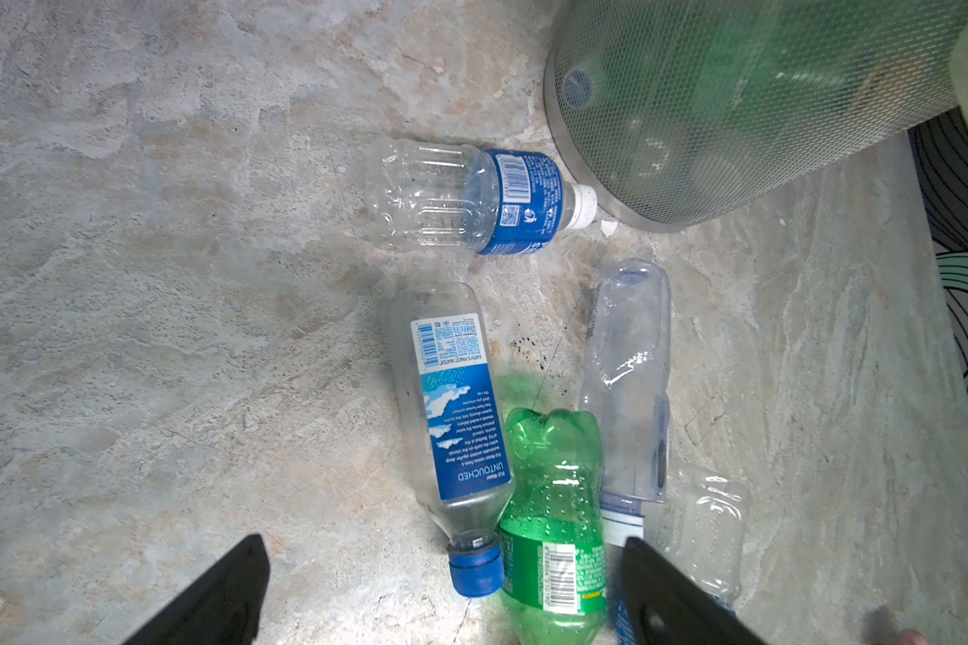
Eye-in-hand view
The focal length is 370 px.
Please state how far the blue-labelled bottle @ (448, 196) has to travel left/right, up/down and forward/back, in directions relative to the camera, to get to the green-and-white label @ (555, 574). Right: 57 millimeters, down: 194 millimeters and back: 18 millimeters
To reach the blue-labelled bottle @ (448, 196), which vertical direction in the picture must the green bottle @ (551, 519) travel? Up
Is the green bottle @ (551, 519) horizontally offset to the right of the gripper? Yes
